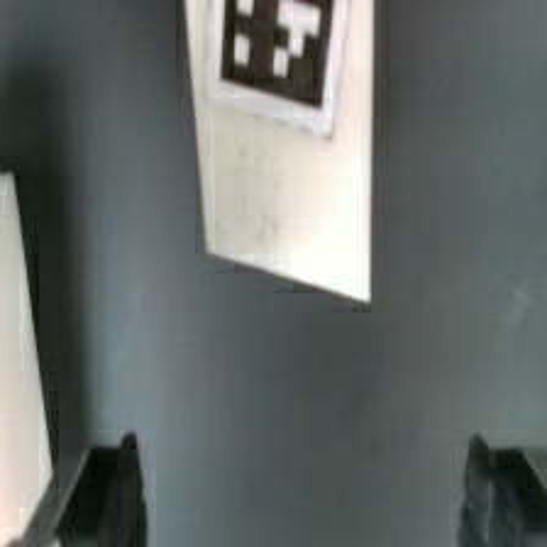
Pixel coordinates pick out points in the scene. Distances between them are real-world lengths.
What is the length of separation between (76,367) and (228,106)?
83 millimetres

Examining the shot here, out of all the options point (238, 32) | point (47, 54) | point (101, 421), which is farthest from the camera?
point (101, 421)

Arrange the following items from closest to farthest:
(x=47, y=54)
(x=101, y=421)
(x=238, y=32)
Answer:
(x=238, y=32) → (x=47, y=54) → (x=101, y=421)

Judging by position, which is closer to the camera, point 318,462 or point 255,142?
point 255,142

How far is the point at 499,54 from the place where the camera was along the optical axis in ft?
0.350

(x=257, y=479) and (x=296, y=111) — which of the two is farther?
(x=257, y=479)

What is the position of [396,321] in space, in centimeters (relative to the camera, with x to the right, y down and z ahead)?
(3.8, 0.9, 12.3)

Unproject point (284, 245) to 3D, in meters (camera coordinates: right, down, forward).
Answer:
(0.001, -0.003, 0.078)

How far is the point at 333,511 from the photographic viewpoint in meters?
0.137

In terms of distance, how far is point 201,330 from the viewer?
12.2 centimetres

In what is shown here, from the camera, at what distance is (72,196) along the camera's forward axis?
11.3 centimetres

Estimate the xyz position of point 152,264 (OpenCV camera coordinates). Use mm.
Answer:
(-38, -1, 118)

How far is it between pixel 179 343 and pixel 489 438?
4.15 inches

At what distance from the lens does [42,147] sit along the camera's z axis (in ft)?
0.360

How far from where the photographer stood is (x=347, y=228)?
0.253 feet

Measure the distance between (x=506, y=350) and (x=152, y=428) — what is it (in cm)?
11.7

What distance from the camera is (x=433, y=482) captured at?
0.444 feet

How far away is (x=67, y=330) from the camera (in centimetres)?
12.1

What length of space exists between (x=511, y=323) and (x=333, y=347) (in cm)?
5.7

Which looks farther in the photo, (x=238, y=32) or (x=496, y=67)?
(x=496, y=67)

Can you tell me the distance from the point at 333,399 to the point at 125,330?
6.8 centimetres

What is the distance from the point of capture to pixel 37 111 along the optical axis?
0.108 metres

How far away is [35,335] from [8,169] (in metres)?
0.030
